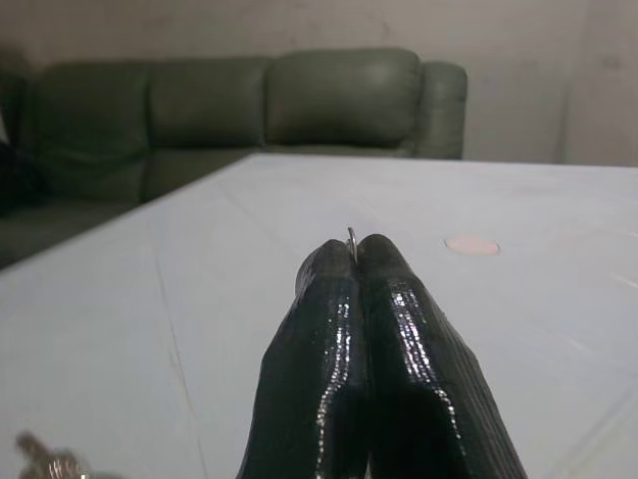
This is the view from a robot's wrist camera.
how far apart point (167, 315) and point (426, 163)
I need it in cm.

59.2 centimetres

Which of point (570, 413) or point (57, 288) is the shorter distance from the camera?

Point (570, 413)

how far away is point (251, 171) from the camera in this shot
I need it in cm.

68.0 centimetres

